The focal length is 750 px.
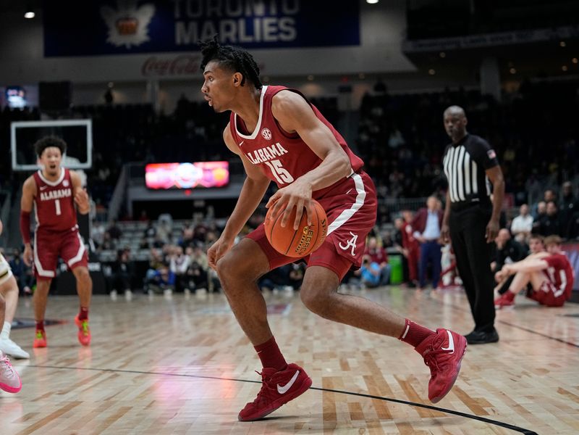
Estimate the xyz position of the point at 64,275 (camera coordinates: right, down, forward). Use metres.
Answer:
(-4.81, 1.25, 16.08)

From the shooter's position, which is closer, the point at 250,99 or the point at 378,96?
the point at 250,99

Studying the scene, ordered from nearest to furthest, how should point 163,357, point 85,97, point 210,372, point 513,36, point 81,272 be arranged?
point 210,372
point 163,357
point 81,272
point 513,36
point 85,97

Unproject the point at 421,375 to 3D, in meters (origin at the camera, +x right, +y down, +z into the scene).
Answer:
(0.74, 0.88, 4.19)

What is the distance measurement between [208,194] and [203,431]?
22.7m

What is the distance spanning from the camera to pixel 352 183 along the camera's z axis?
133 inches

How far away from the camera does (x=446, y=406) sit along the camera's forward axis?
10.8 feet

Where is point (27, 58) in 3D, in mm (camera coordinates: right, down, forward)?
(-10500, -6358, 30078)

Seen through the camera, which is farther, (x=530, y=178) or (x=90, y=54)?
(x=90, y=54)

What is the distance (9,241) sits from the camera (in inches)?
755

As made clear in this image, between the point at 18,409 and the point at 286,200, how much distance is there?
5.73 ft

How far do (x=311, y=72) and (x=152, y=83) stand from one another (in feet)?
20.9

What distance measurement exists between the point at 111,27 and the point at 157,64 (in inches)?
93.3

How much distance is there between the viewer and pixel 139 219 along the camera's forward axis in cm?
2669

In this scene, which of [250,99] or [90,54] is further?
[90,54]

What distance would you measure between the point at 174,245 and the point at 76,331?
10740 millimetres

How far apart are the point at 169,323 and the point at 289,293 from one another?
6290mm

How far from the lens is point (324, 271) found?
10.3 ft

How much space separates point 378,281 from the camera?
1586 cm

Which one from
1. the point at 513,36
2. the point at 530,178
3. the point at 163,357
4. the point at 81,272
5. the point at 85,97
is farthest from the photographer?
the point at 85,97

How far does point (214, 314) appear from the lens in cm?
977

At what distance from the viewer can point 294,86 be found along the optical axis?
96.3ft

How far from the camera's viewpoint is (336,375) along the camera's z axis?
4301 mm
